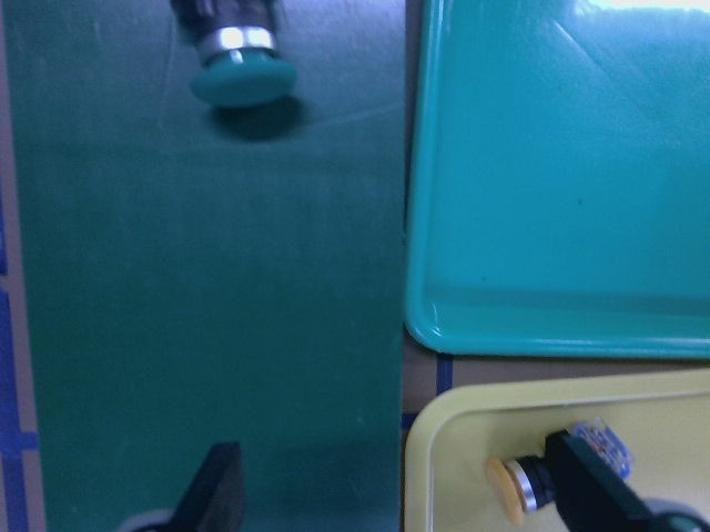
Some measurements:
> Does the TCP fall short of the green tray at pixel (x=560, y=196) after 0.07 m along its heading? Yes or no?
yes
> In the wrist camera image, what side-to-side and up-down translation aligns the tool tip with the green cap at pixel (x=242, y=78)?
left by 0.054 m, up by 0.125 m
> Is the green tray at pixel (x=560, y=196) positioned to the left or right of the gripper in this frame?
right
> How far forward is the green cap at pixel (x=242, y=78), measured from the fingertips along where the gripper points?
0.040 m
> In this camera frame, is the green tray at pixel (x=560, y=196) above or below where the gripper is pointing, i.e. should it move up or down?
up
